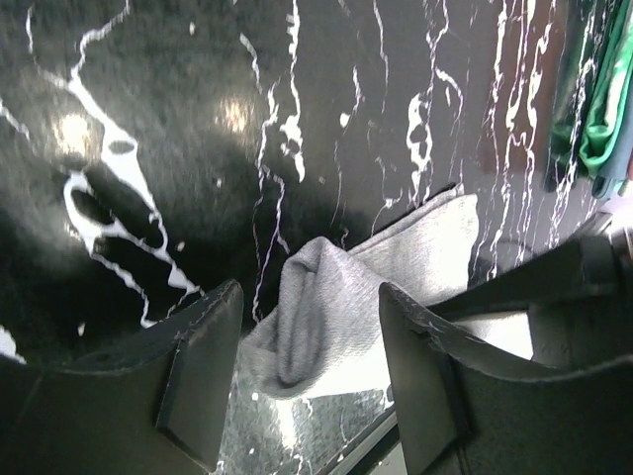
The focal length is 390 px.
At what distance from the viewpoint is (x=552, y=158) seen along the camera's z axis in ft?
1.273

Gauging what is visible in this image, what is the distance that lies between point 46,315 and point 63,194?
0.117ft

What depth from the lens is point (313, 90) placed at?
159 mm

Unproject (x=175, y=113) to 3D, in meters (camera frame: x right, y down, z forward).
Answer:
(-0.046, -0.041, 0.123)

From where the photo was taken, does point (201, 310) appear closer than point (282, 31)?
Yes

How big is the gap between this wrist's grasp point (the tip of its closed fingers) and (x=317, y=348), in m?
0.026

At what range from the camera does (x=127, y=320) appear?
0.127 m

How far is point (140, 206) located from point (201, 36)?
2.28 inches

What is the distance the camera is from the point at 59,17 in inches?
3.84

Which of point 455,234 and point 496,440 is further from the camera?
point 455,234

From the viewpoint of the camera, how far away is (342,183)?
184 mm

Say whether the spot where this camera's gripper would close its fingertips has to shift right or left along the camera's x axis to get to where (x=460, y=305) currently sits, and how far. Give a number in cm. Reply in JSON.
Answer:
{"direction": "right", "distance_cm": 7.2}

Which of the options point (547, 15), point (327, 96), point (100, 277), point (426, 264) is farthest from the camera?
point (547, 15)

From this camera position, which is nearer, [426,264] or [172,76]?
[172,76]

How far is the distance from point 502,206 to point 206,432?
0.998ft

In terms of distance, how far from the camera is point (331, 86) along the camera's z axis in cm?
16.5

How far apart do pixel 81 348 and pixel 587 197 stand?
61.3cm

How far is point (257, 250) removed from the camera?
0.519 ft

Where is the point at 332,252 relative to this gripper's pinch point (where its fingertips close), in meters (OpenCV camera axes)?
(0.008, -0.014, 0.019)

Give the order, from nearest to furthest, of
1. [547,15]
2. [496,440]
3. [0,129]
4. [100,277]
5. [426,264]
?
1. [496,440]
2. [0,129]
3. [100,277]
4. [426,264]
5. [547,15]

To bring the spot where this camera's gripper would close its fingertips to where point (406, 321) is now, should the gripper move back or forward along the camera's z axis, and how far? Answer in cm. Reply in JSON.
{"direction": "back", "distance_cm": 3.9}

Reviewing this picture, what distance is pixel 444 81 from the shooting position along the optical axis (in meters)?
0.224

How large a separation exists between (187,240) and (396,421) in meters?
0.227

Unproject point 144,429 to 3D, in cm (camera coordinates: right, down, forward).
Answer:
(-2.9, 3.2, 6.4)

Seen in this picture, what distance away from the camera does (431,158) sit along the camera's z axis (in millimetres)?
233

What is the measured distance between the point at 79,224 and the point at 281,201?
0.074 m

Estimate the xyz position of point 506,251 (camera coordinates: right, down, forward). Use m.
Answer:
(0.176, 0.010, 0.358)
